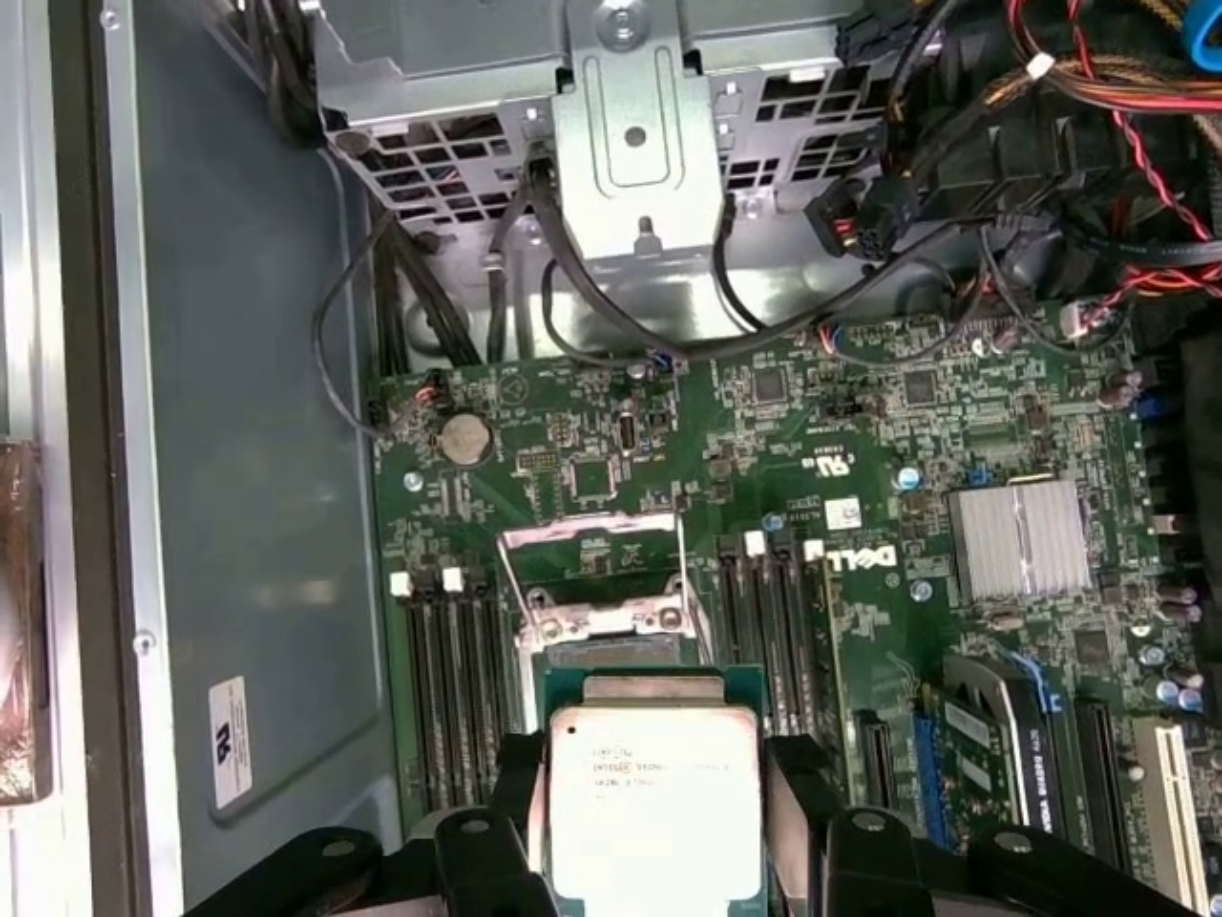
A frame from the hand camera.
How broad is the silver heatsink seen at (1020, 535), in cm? 4.6 cm.
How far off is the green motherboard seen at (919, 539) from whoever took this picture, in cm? 29.3 cm.
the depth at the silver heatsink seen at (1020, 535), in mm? 280 mm.
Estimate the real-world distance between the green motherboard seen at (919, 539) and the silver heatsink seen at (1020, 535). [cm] 3.5 cm.
